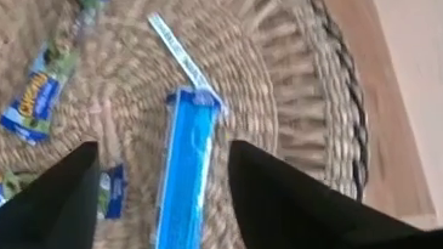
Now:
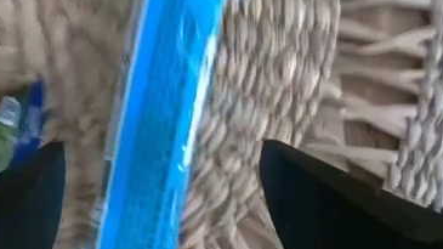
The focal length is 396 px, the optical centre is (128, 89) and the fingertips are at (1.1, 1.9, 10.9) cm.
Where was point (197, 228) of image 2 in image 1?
[210, 248]
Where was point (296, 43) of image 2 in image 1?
[256, 140]
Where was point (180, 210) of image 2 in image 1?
[199, 235]
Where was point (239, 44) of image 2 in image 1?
[225, 142]
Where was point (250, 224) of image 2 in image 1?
[240, 244]
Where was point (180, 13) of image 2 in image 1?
[192, 128]
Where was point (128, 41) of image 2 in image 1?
[165, 143]
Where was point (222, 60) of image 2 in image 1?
[216, 150]
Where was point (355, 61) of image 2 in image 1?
[288, 149]
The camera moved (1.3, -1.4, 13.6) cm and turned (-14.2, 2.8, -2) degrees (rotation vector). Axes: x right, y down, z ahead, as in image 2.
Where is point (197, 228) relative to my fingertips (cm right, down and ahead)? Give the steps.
Same point in image 1: (210, 248)
Lens distortion: small
With the camera's turn undone = (210, 248) rotated by (14.2, -2.8, 2) degrees = (182, 144)
Shift in y = 144 - 228 = -84 px
Pixels from centre = 144 - 89 = 55 px
Depth = (focal length * move down - pixels from centre * move ahead) / shift = (396 * (-1.4) - 55 * 13.6) / (-84) = (-554.4 - 748) / (-84) = -1302.4 / (-84) = 15.5 cm
Right of the camera = (x - centre x) * depth / focal length = (197 - 128) * 15.5 / 396 = 2.7 cm
Down from the camera = (y - centre y) * depth / focal length = (228 - 89) * 15.5 / 396 = 5.4 cm
From the fingertips = (right, down, depth) - fingertips = (2.7, 5.4, 15.5) - (1.1, 1.9, 10.9) = (1.6, 3.5, 4.6) cm
Is that point where the fingertips would close? no
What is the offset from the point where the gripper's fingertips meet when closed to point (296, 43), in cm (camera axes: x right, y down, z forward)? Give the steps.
Same point in image 1: (256, 140)
Lens distortion: small
With the camera's turn undone = (256, 140) rotated by (14.2, -2.8, 2) degrees = (234, 45)
Shift in x = 234 - 296 = -62 px
Pixels from centre = 234 - 128 = 106 px
Depth = (focal length * move right - pixels from centre * move ahead) / shift = (396 * 1.3 - 106 * 13.6) / (-62) = (514.8 - 1441.6) / (-62) = -926.8 / (-62) = 14.9 cm
Right of the camera = (x - centre x) * depth / focal length = (296 - 128) * 14.9 / 396 = 6.3 cm
Down from the camera = (y - centre y) * depth / focal length = (43 - 89) * 14.9 / 396 = -1.7 cm
From the fingertips = (right, down, depth) - fingertips = (6.3, -1.7, 14.9) - (1.1, 1.9, 10.9) = (5.2, -3.6, 4.0) cm
Is that point where the fingertips would close? no
